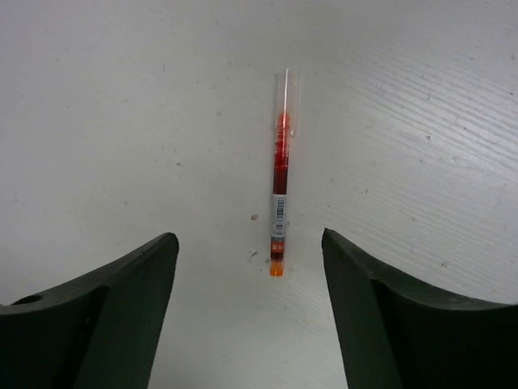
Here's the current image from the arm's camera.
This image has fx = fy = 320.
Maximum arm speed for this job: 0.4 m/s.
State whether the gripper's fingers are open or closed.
The gripper's fingers are open, with a gap between them.

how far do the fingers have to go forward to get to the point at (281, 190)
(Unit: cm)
6.3 centimeters.

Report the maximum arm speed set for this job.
0.4 m/s

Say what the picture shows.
A slim red and clear pen-like or tube-like object with a pale label lies on a plain light surface, with two dark gripper fingers at the bottom of the view.

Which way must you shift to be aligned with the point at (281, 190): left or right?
Right.

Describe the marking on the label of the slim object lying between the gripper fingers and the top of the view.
The label is pale with dark barcode-like lines.

